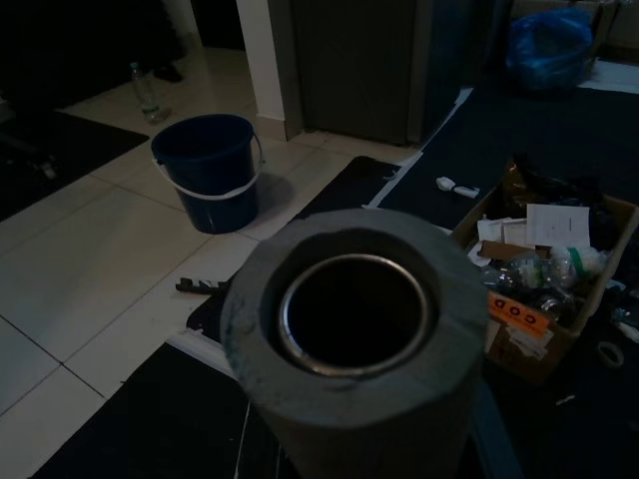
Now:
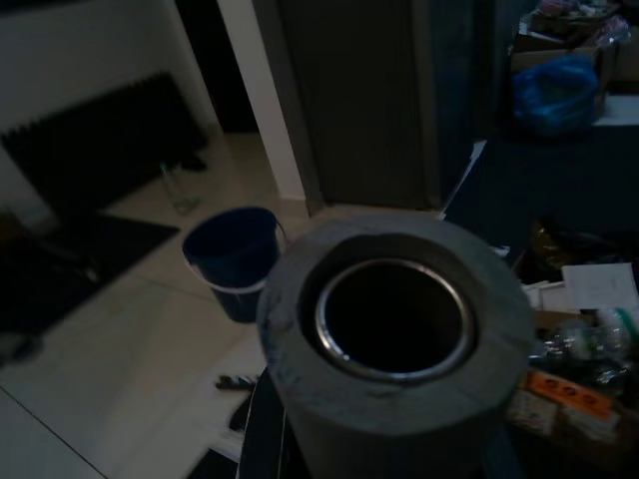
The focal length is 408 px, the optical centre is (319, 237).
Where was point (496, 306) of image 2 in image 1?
on the gripper
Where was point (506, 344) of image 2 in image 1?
on the gripper
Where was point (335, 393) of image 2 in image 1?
on the gripper
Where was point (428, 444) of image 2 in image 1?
on the gripper
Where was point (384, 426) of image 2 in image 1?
on the gripper
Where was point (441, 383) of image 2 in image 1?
on the gripper
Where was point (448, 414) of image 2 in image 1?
on the gripper
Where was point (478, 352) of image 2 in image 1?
on the gripper
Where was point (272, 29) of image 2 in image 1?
out of view
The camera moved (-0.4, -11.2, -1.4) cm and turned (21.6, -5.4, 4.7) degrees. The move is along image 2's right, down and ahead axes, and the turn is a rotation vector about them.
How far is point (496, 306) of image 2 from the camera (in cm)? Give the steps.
Same point in image 1: it moves with the camera, so can't triangulate
Estimated depth: about 8.9 cm
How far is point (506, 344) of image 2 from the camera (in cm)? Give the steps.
Same point in image 1: it moves with the camera, so can't triangulate
Estimated depth: about 8.4 cm
